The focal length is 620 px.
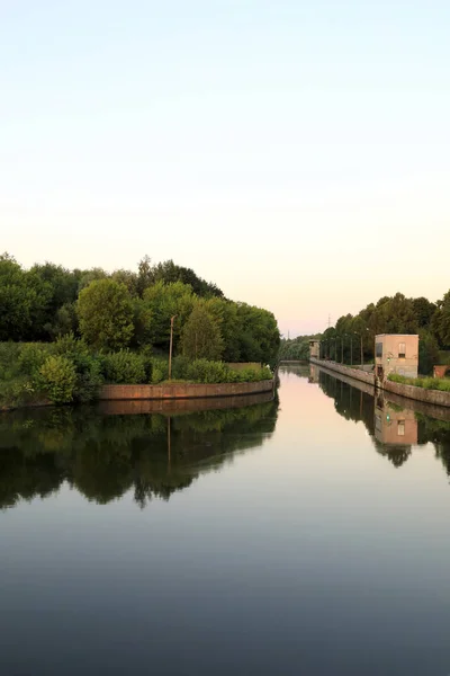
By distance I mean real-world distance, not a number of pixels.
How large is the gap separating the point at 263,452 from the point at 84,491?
491 inches

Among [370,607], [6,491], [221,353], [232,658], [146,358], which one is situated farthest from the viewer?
[221,353]

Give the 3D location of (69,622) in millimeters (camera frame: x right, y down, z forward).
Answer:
(-3295, 6007, 13172)

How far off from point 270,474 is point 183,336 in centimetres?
4557

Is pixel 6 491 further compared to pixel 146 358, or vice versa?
pixel 146 358

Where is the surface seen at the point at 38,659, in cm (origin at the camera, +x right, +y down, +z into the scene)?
(-347, 598, 1160)

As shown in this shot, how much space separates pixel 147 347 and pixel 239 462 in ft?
143

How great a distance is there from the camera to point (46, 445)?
3469cm

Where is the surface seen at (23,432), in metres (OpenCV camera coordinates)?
(-12.77, 5.94, 39.41)

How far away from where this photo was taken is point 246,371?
7250 cm

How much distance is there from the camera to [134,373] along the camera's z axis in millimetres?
61969

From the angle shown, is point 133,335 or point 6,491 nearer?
point 6,491

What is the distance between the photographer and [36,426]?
42.1 m

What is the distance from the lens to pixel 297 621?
13258 mm

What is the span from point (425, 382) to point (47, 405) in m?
39.8

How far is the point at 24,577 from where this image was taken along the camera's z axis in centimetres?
1550

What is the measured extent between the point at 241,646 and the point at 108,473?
55.6ft

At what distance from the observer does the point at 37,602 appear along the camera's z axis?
46.2 feet

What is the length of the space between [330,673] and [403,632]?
2.42 meters

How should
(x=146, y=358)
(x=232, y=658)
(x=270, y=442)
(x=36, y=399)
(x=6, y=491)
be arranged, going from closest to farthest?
(x=232, y=658), (x=6, y=491), (x=270, y=442), (x=36, y=399), (x=146, y=358)

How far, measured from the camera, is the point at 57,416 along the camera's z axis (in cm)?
4809

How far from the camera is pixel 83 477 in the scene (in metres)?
27.5

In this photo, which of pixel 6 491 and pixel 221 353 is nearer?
pixel 6 491
